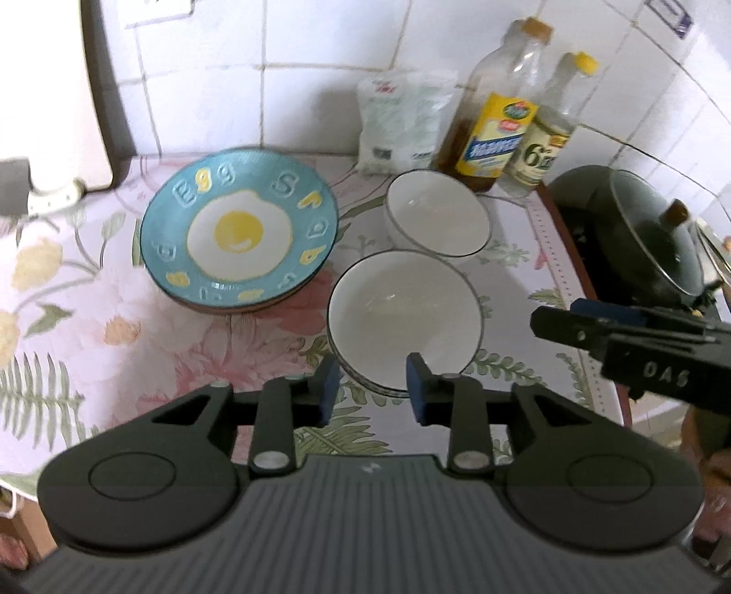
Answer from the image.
Input: farther from camera: the surface at (496, 160) than the surface at (102, 106)? Write 1 for yes and 0 for no.
Output: 1
Input: Could you figure out which of the surface at (319, 124) and the surface at (264, 351) is farther away? Tell me briefly.
Output: The surface at (319, 124) is farther.
Input: Less than 97mm from the camera: is that where the surface at (198, 438) is? Write 1 for yes and 0 for no.
Output: 1
